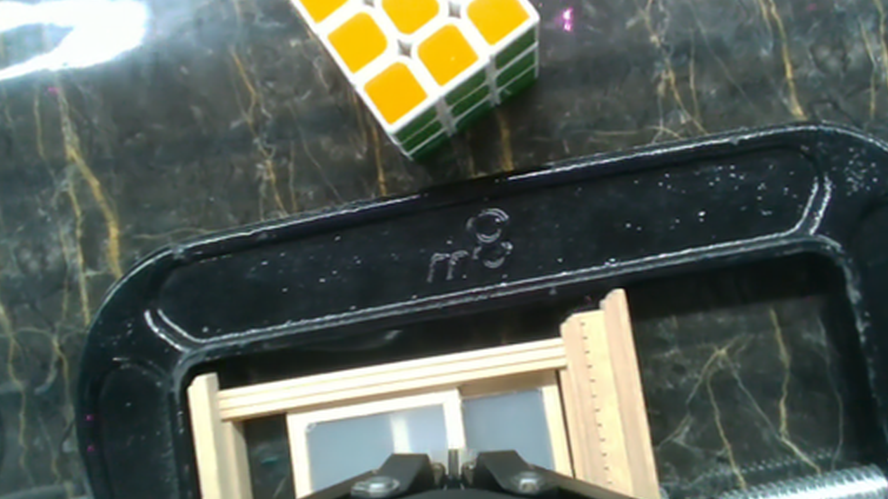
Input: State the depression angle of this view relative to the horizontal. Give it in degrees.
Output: 83 deg
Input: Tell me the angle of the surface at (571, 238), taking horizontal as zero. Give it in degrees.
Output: 4 deg
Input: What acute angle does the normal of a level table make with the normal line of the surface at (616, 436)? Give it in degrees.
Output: 24 deg
